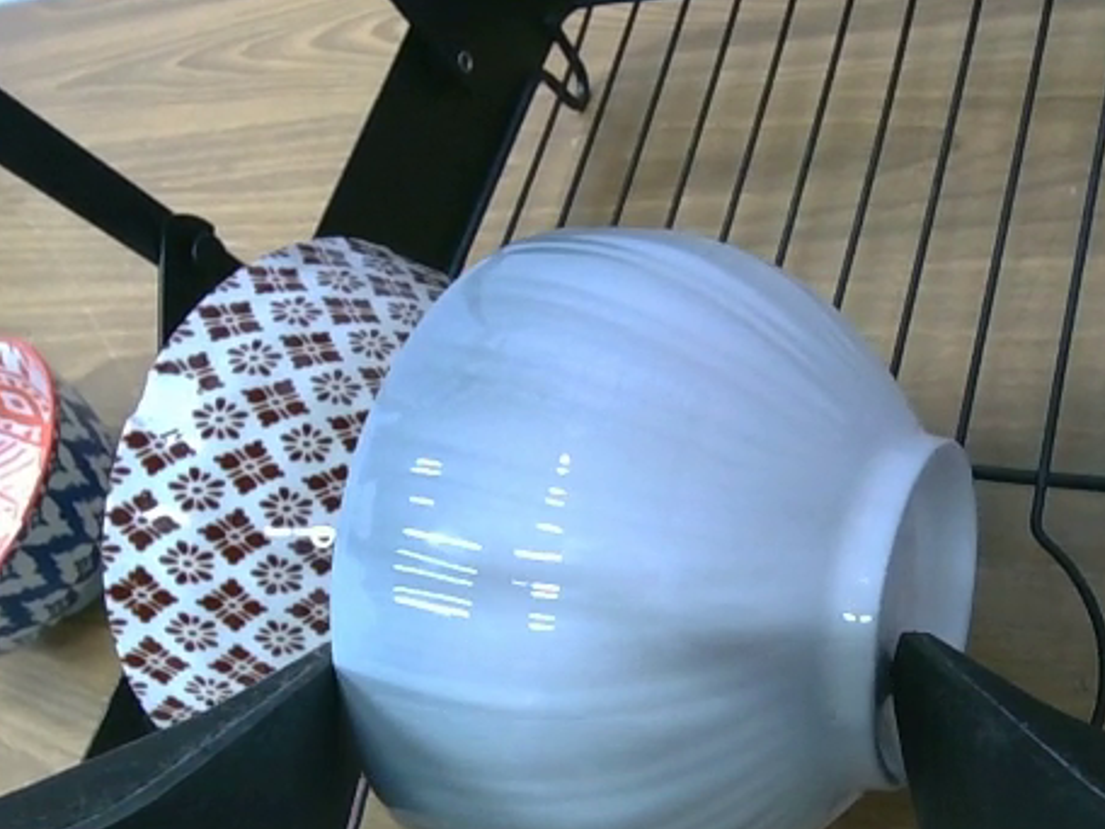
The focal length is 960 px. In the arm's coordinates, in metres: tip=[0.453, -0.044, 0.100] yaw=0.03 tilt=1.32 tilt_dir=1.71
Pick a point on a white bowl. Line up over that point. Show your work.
White bowl: at (653, 515)
Where the gripper would land: (629, 657)
Gap right in the image: about 0.018 m
Gap up in the image: about 0.006 m
Image right, in the arm's axes = (cos(yaw), sin(yaw)) = (cos(0.03), sin(0.03)) = (1.000, 0.030)
Image up, in the arm's axes = (-sin(yaw), cos(yaw)) = (-0.030, 1.000)
Move = gap right * image right + gap up * image up = 0.018 * (1.000, 0.030) + 0.006 * (-0.030, 1.000) = (0.018, 0.007) m
Goal = tip + move = (0.453, -0.044) + (0.018, 0.007) = (0.471, -0.037) m
Length of the move = sqrt(0.018^2 + 0.007^2) = 0.019 m
Lined up before the move (within 0.02 m)? 0.019 < 0.02, so yes
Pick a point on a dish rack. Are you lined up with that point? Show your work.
Dish rack: at (573, 83)
Where the gripper would land: (629, 657)
Gap right in the image: about -0.057 m
Gap up in the image: about 0.229 m
Image right, in the arm's axes = (cos(yaw), sin(yaw)) = (cos(0.03), sin(0.03)) = (1.000, 0.030)
Image up, in the arm's axes = (-sin(yaw), cos(yaw)) = (-0.030, 1.000)
Move = gap right * image right + gap up * image up = -0.057 * (1.000, 0.030) + 0.229 * (-0.030, 1.000) = (-0.064, 0.227) m
Goal = tip + move = (0.453, -0.044) + (-0.064, 0.227) = (0.389, 0.183) m
Length of the move = sqrt((-0.064)^2 + 0.227^2) = 0.236 m
Lined up (within 0.02 m)? 0.236 >= 0.02, so no
